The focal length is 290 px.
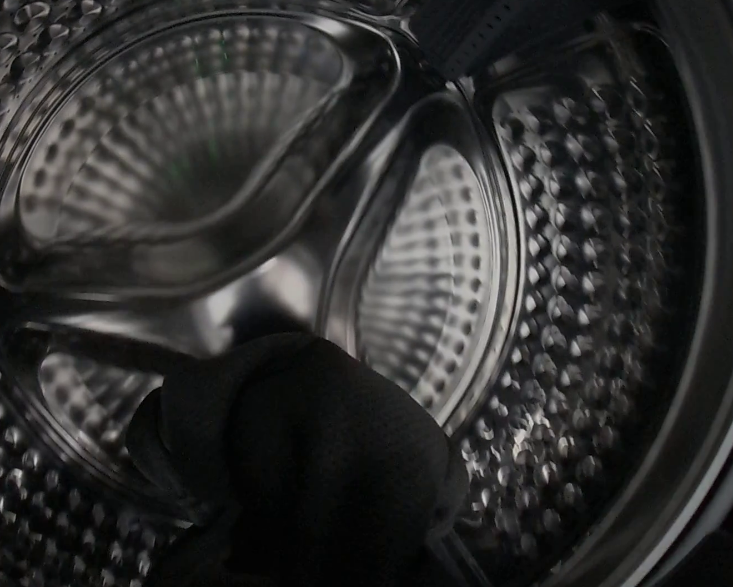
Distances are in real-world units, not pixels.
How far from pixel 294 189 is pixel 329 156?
0.04m

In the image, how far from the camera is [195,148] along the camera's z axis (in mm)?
135

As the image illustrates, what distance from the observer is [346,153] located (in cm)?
19.6

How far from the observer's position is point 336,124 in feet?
0.64

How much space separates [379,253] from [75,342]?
0.808 ft

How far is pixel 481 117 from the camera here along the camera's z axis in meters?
0.24

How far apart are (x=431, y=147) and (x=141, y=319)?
255 millimetres

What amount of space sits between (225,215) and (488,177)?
0.773 feet

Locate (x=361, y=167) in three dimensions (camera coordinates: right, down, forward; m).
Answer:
(-0.001, -0.092, 0.203)

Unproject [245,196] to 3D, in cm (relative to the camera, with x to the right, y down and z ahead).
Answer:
(-6.9, -5.8, 15.5)

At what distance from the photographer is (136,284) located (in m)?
0.12

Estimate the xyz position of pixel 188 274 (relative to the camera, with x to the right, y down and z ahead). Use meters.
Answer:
(-0.094, -0.012, 0.136)

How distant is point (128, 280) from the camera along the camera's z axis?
0.394 ft

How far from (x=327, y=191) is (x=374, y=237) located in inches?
1.94

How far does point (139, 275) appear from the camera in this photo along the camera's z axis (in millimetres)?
122

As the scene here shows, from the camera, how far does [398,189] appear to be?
0.742ft

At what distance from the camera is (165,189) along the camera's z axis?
0.13m
